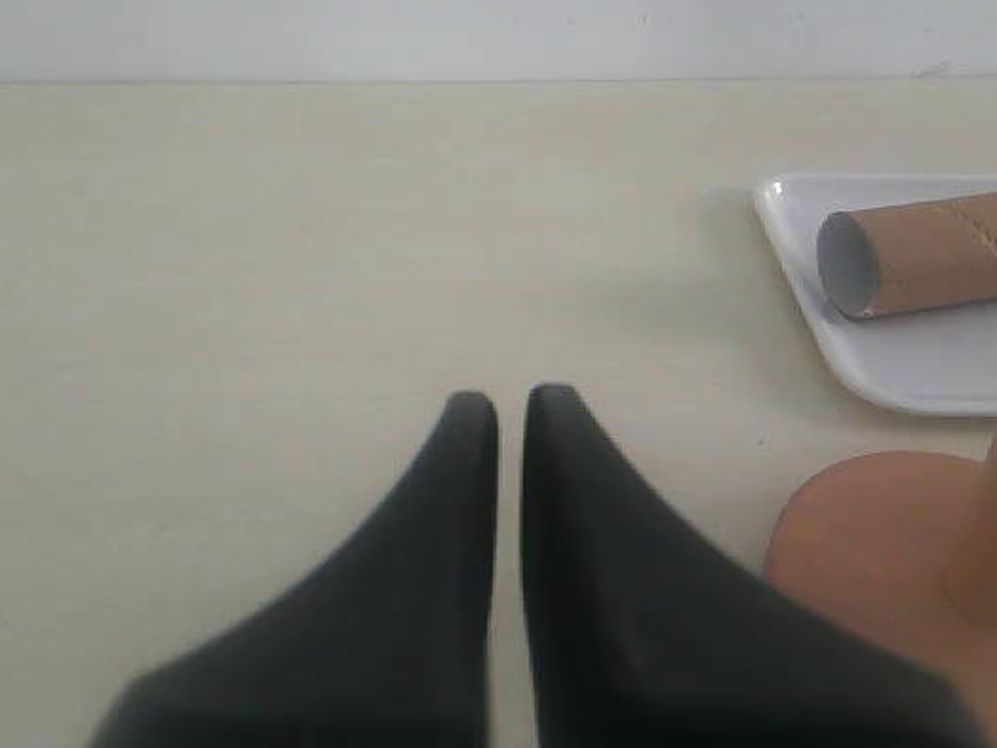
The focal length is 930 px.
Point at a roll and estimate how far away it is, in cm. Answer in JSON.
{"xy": [994, 244], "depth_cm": 42.8}
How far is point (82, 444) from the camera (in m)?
0.379
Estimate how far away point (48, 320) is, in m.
0.448
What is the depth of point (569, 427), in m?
0.104
